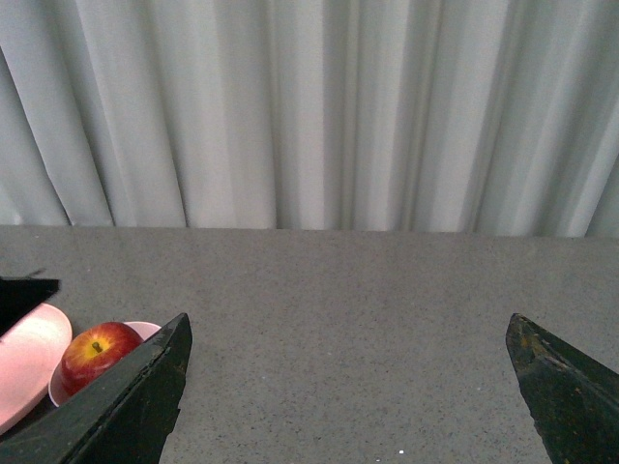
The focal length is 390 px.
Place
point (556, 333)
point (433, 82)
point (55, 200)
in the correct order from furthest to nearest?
point (55, 200)
point (433, 82)
point (556, 333)

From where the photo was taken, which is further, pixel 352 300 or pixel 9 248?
pixel 9 248

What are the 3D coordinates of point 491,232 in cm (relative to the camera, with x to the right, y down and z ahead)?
(36.0, -0.8, 76.0)

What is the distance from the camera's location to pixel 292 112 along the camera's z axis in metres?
0.639

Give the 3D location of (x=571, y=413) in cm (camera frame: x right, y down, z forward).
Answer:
(5.3, 3.6, 7.8)

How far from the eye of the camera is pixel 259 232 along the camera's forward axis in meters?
0.725

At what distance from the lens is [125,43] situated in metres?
0.558

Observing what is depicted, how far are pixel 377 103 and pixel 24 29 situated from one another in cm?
53.6

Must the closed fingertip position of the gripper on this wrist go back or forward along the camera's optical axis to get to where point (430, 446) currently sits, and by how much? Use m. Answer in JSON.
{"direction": "forward", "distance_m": 0.265}

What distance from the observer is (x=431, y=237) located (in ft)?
2.335

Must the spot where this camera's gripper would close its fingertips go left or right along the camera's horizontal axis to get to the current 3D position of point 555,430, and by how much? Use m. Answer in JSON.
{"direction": "right", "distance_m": 0.045}

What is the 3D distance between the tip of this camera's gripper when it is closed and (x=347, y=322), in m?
0.425

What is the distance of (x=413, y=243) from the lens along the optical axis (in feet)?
2.279

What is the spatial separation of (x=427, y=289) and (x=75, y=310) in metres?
0.508

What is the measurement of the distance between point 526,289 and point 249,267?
42.9cm

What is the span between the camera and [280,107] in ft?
2.110

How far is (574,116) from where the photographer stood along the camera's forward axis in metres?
0.627

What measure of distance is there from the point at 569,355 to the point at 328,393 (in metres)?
0.367

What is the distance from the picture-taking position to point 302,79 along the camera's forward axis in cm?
60.5

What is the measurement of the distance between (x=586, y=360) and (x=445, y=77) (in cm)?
62.9

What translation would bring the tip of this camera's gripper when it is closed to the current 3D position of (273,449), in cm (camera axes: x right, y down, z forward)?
(-4.3, 18.0, 26.2)

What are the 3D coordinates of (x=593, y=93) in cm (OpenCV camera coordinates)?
(45.7, -23.2, 61.5)

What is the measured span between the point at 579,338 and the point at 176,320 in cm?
55.6

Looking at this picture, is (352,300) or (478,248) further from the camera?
(478,248)

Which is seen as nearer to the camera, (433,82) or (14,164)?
(433,82)

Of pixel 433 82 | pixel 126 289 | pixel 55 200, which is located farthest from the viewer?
pixel 55 200

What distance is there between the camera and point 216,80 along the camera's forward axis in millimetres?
592
